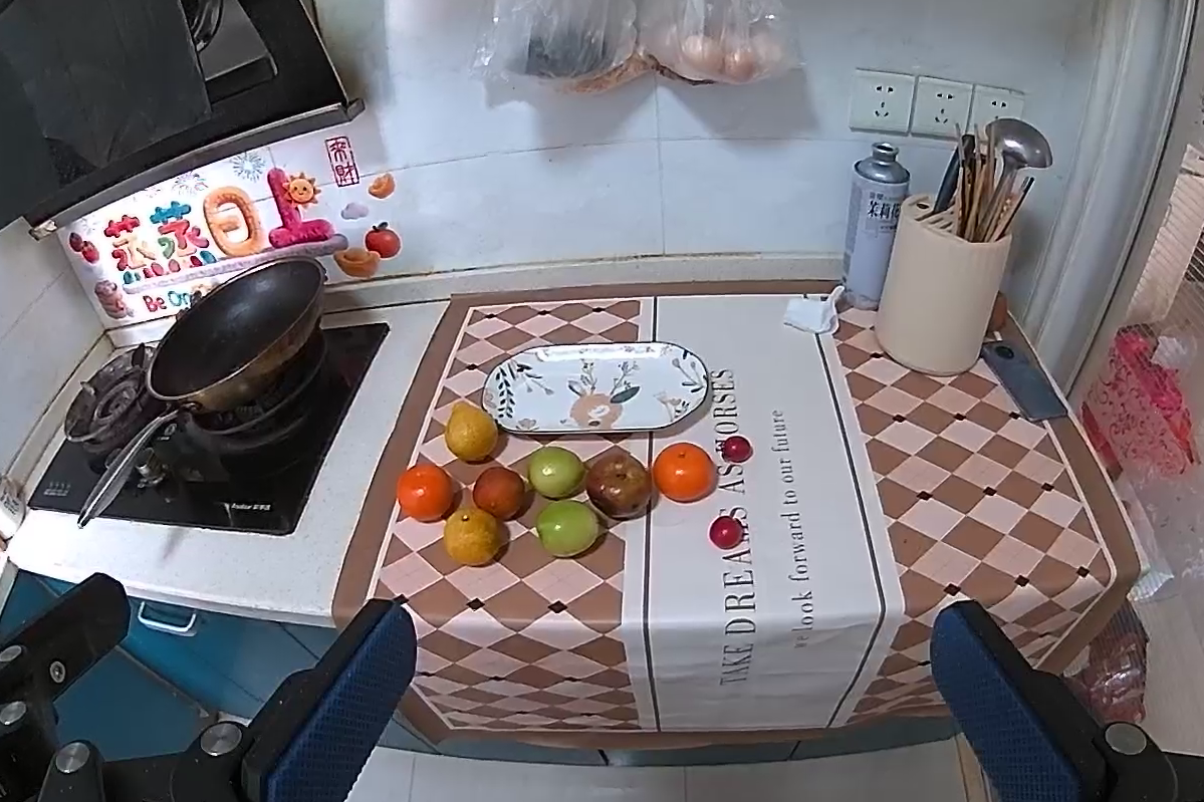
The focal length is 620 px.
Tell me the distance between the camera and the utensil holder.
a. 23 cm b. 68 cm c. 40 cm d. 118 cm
b
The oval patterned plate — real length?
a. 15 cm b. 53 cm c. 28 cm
c
